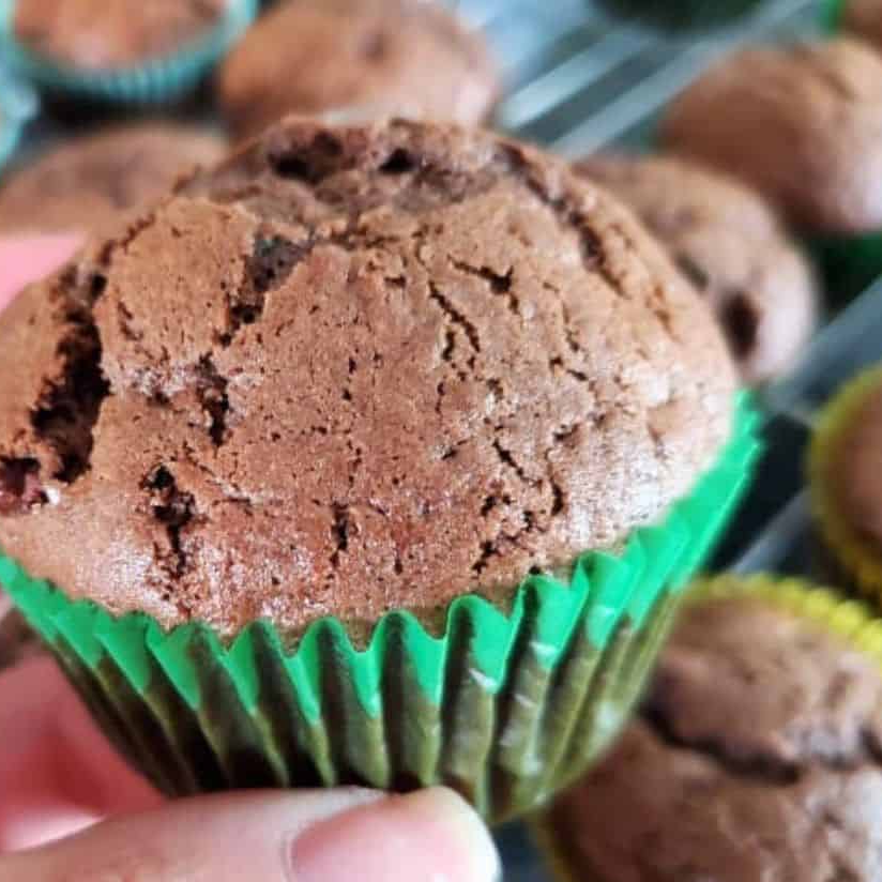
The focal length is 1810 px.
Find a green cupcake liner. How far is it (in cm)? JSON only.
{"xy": [393, 679], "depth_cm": 17.3}
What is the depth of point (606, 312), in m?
0.17
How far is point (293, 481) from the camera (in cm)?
16.6
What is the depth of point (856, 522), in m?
0.25
